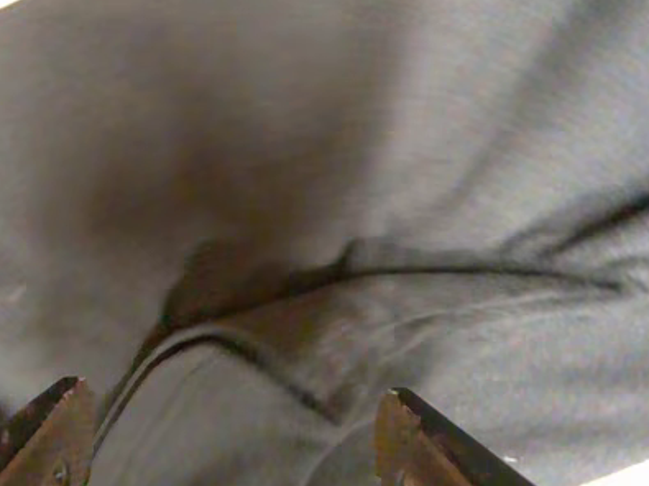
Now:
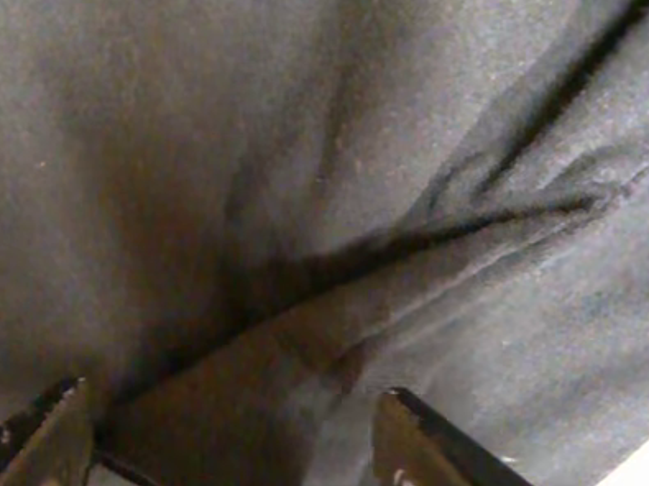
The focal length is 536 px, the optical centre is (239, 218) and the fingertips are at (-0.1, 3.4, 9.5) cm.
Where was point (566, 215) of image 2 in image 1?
[601, 289]
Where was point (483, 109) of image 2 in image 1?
[572, 197]
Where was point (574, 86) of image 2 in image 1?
[644, 205]
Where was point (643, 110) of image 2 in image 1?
out of view
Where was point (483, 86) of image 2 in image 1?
[576, 184]
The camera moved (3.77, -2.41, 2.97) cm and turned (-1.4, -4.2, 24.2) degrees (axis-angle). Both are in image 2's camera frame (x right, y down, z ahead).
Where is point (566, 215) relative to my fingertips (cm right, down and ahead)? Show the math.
Match in image 1: (601, 289)
Lens distortion: small
Corrected for the turn = (601, 289) rotated by (1.4, 4.2, -24.2) degrees = (655, 108)
Parallax in y = 108 − 215 = -107 px
Pixels from centre = 108 − 218 = -110 px
Depth = (focal length × move down − pixels from centre × move ahead) / parallax = (536 × (-2.41) − (-110) × 2.97) / (-107) = (-1291.76 − (-326.7)) / (-107) = -965.06 / (-107) = 9.0 cm
Right of the camera = (x − centre x) × depth / focal length = (566 − 239) × 9.0 / 536 = 5.5 cm
Down from the camera = (y − centre y) × depth / focal length = (215 − 218) × 9.0 / 536 = -0.1 cm
Offset = (right, down, depth) − fingertips = (5.5, -0.1, 9.0) − (-0.1, 3.4, 9.5) = (5.6, -3.5, -0.5) cm
Between the fingers? no
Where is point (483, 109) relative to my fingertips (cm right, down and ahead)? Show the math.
Match in image 1: (572, 197)
Lens distortion: small
Corrected for the turn = (572, 197) rotated by (1.4, 4.2, -24.2) degrees = (586, 33)
Parallax in x = 586 − 483 = 103 px
Pixels from centre = 586 − 239 = 347 px
Depth = (focal length × move right − pixels from centre × move ahead) / parallax = (536 × 3.77 − 347 × 2.97) / 103 = (2020.72 − 1030.59) / 103 = 990.13 / 103 = 9.6 cm
Right of the camera = (x − centre x) × depth / focal length = (483 − 239) × 9.6 / 536 = 4.4 cm
Down from the camera = (y − centre y) × depth / focal length = (109 − 218) × 9.6 / 536 = -2.0 cm
Offset = (right, down, depth) − fingertips = (4.4, -2.0, 9.6) − (-0.1, 3.4, 9.5) = (4.5, -5.4, 0.1) cm
Between the fingers? no
